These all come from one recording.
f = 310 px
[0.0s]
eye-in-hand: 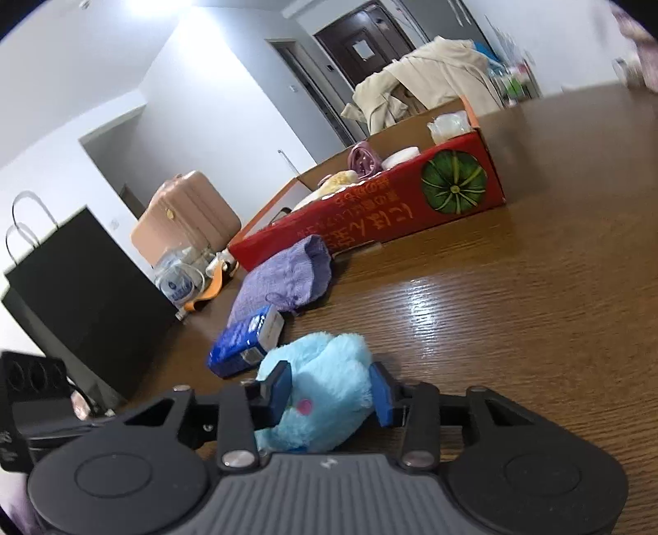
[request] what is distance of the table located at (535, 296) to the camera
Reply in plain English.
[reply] Approximately 0.15 meters.
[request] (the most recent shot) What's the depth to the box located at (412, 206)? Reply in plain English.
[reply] Roughly 0.26 meters.
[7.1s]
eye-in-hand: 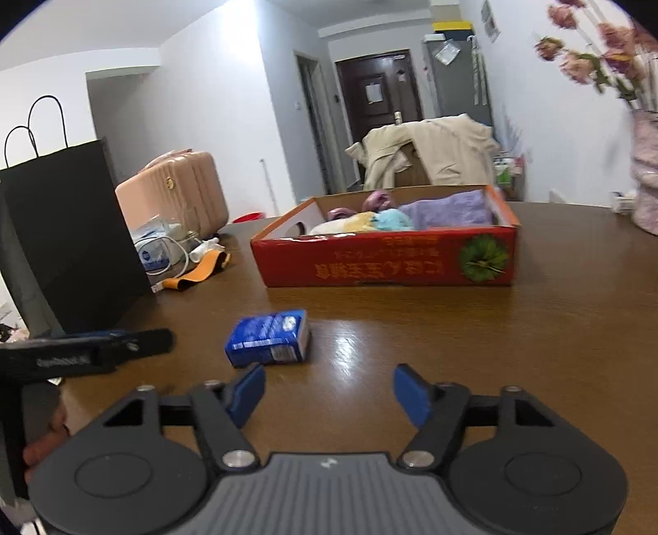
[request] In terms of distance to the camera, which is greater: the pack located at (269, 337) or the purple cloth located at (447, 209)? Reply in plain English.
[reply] The purple cloth is further.
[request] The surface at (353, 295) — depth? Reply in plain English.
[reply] 0.36 meters or so.
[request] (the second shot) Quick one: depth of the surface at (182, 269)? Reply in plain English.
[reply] Approximately 0.56 meters.
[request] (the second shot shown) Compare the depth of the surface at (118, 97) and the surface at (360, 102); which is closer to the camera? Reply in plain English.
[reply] The surface at (118, 97) is in front.
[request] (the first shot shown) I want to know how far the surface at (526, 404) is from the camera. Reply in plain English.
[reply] About 0.11 meters from the camera.
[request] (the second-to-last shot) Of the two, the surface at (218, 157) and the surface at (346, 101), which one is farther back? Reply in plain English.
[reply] That would be the surface at (346, 101).
